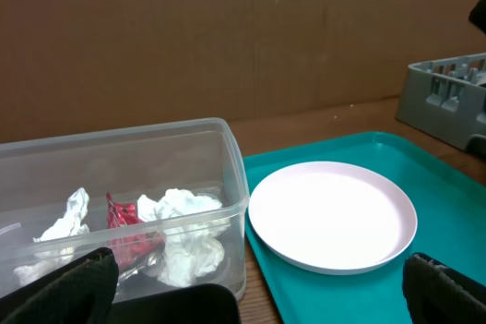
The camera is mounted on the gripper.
Fingertips to the teal tray at pixel (480, 234), what's the distance?
13.2 inches
